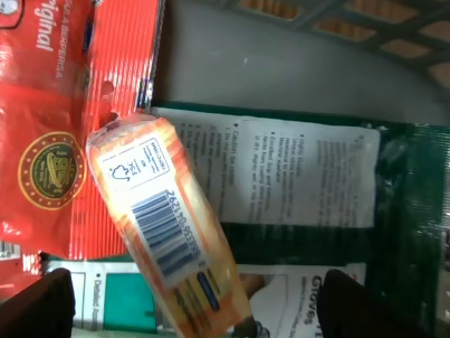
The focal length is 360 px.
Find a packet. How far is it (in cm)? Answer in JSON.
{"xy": [164, 218], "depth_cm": 10.7}
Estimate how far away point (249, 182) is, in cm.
17.1
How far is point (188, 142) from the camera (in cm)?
16.4
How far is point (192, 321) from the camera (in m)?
0.12
